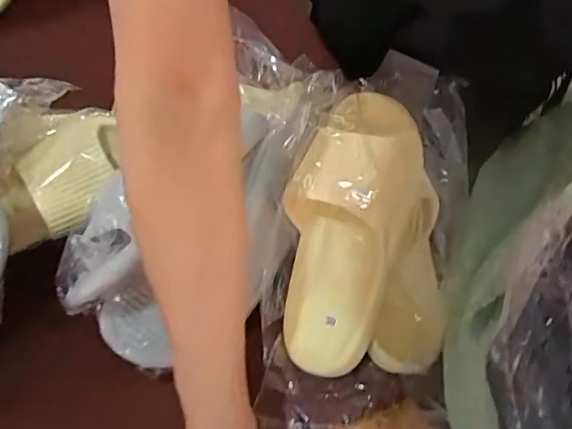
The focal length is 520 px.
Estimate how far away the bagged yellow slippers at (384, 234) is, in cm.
50.1
